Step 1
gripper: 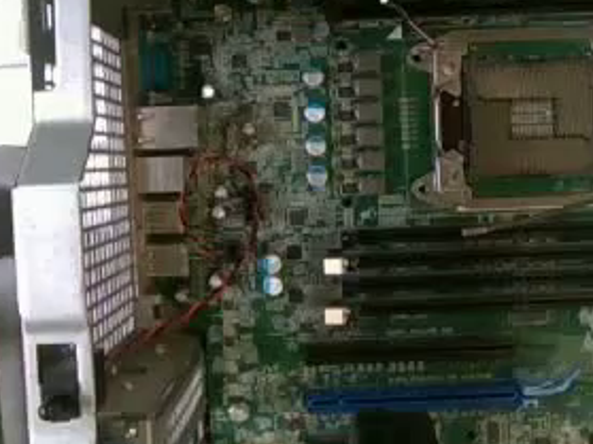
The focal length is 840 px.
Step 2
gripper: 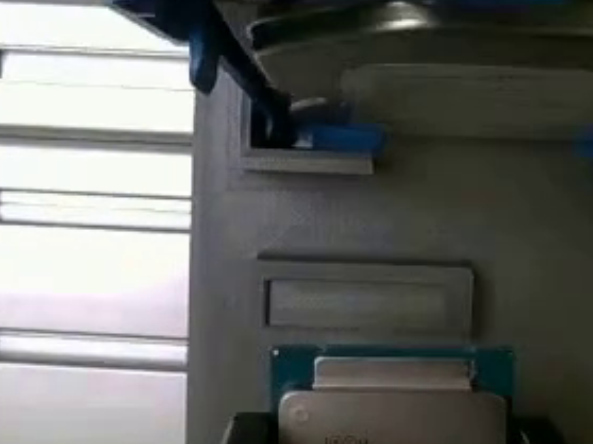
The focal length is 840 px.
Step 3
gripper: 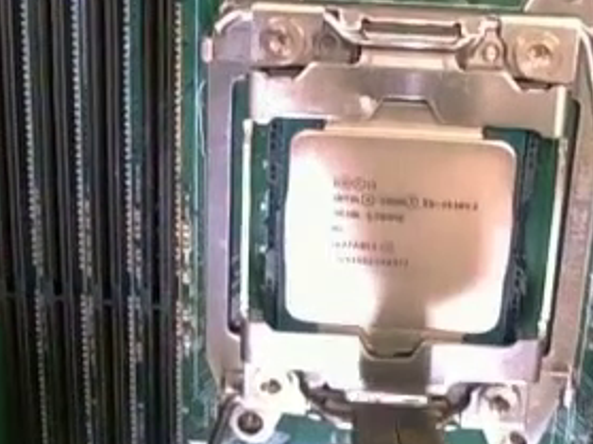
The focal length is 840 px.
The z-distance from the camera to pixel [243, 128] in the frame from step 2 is 0.185 metres.
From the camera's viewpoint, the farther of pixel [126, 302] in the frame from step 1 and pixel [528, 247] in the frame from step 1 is pixel [528, 247] in the frame from step 1.
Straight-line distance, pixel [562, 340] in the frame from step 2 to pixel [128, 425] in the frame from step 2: 0.121 metres.
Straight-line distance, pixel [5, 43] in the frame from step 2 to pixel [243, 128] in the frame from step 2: 0.087 metres.
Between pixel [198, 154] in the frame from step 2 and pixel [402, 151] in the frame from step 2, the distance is 0.054 metres.
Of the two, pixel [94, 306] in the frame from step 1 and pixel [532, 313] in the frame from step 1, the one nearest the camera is pixel [94, 306] in the frame from step 1.
